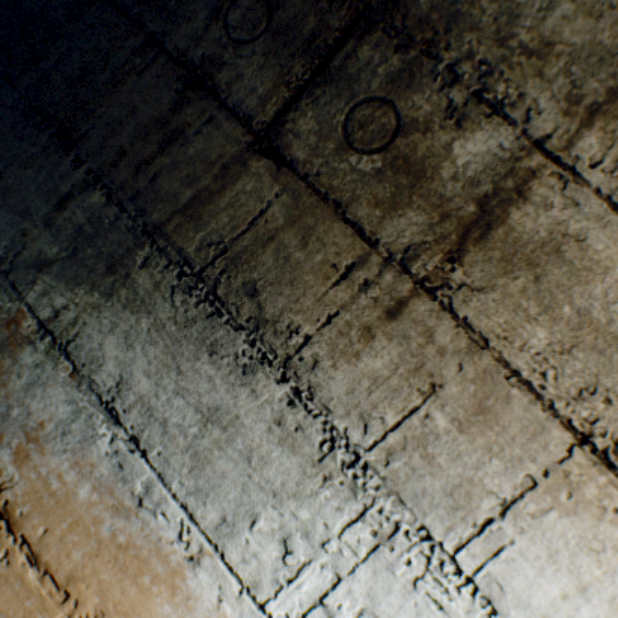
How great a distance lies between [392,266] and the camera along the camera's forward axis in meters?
1.00

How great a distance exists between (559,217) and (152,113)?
0.90 meters

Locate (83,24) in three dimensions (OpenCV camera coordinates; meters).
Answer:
(-0.57, -0.71, 1.16)

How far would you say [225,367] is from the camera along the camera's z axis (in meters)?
1.02

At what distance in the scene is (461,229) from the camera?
0.97m

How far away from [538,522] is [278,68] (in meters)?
1.05

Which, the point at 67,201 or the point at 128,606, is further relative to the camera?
the point at 67,201

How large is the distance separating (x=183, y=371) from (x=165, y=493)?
26 cm

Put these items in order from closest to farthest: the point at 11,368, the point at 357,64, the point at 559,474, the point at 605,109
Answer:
the point at 605,109 < the point at 559,474 < the point at 357,64 < the point at 11,368

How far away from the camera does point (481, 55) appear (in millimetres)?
923

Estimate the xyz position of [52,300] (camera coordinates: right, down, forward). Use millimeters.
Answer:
(-607, -20, 1084)

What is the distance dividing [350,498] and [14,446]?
0.76m

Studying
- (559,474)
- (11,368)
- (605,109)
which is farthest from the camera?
(11,368)

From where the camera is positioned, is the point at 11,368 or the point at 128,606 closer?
the point at 128,606

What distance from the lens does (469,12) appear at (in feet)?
3.02

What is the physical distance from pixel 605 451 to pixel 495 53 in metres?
0.75

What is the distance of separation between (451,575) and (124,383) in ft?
2.49

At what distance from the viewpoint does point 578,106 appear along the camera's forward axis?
883mm

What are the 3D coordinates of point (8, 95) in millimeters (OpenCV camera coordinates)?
(-774, -547, 1168)

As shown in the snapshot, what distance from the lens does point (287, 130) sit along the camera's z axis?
3.44ft

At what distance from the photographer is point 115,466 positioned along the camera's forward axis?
1.02 metres

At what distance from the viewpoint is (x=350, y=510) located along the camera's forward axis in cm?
96
